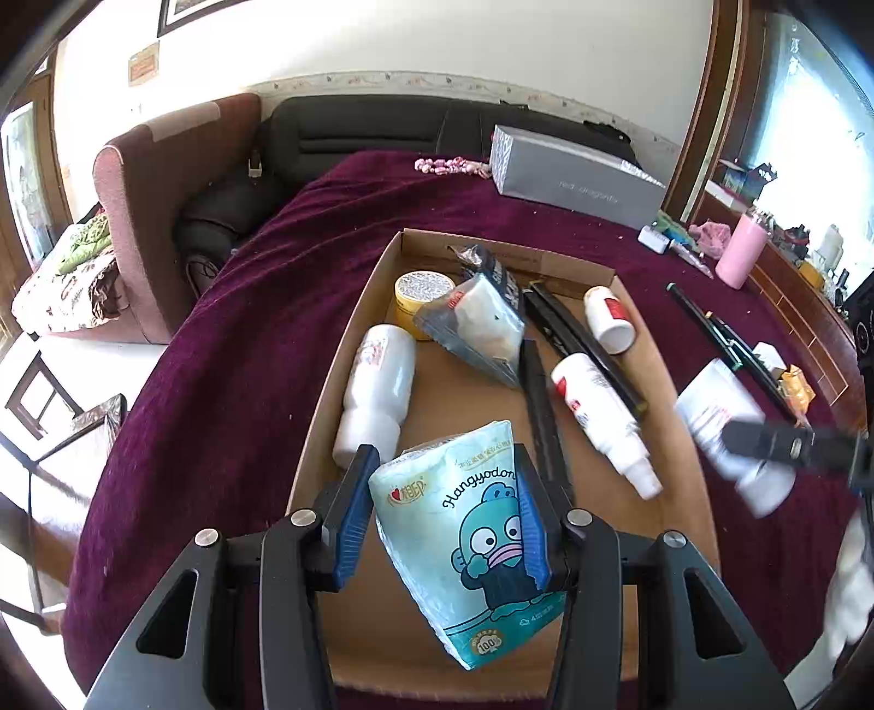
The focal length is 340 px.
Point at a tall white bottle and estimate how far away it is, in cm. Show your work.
Position in the image: (377, 388)
Opposite edges: (345, 391), (408, 404)
Span in pixels = √((408 − 345)² + (404 − 391)²) = 64 px
Physical span ≈ 3.2 cm
Distance from the camera = focal length × physical span ÷ span in pixels = 340 × 3.2 ÷ 64 = 17.0 cm
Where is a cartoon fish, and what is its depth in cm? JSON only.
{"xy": [470, 541], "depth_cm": 9.1}
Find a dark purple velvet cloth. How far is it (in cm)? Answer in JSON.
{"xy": [230, 339], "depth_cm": 19.9}
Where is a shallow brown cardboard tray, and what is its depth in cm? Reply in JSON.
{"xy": [350, 339], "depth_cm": 17.8}
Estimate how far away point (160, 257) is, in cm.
83.0
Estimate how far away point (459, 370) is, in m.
0.211
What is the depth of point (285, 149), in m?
1.122
